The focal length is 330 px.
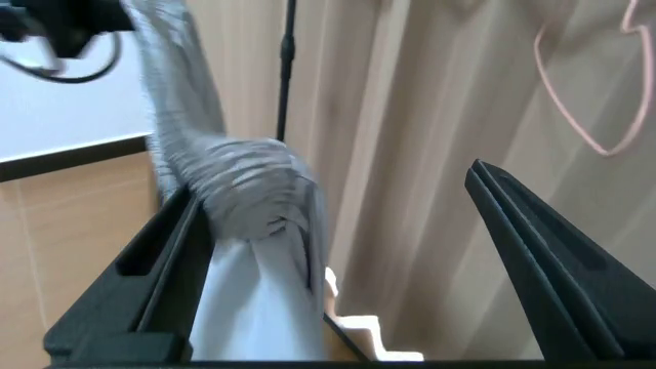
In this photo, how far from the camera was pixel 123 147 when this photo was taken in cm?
176.9

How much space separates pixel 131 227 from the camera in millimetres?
1442

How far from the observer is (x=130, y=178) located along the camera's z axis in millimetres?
1690
